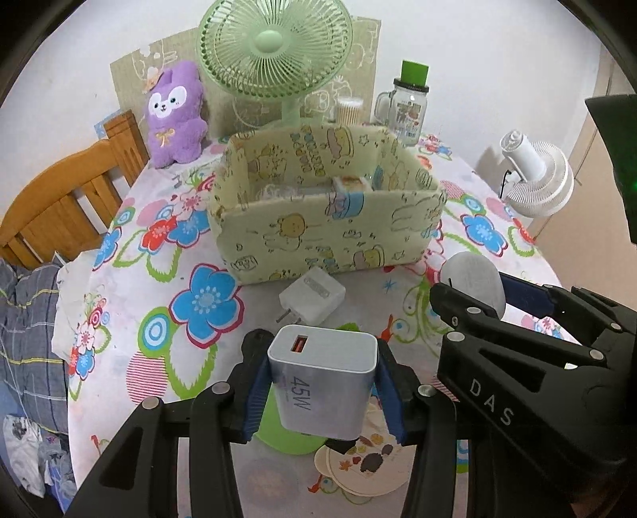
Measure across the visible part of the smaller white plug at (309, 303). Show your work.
Actual size: about 4.3 cm
Edges: (290, 284), (325, 319)
Apparent size = sqrt((325 - 290)^2 + (319 - 284)^2) = 49 px
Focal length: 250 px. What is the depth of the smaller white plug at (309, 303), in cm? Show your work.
Depth = focal length * actual size / apparent size = 250 * 4.3 / 49 = 21.9 cm
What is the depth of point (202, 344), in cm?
20.7
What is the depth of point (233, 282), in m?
0.246
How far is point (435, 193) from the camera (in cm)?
18.1
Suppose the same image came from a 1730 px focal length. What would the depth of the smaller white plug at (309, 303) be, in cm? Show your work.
Depth = focal length * actual size / apparent size = 1730 * 4.3 / 49 = 151.8 cm
